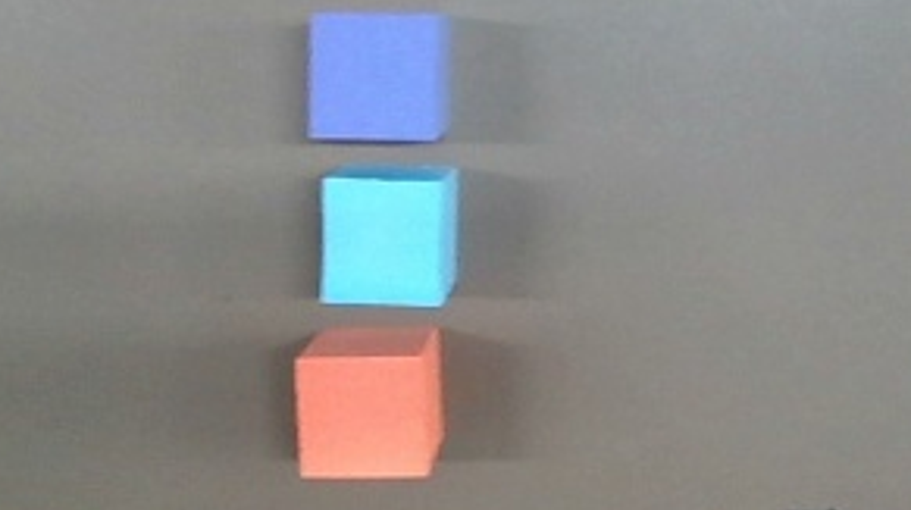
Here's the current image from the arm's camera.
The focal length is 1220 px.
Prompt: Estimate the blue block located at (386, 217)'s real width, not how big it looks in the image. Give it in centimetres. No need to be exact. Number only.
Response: 6

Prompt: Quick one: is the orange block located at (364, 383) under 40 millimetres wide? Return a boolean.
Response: false

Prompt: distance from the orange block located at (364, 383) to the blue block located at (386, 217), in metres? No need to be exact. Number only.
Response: 0.08

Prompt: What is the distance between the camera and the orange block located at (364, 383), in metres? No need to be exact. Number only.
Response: 0.59

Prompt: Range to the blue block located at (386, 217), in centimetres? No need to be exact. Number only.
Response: 58

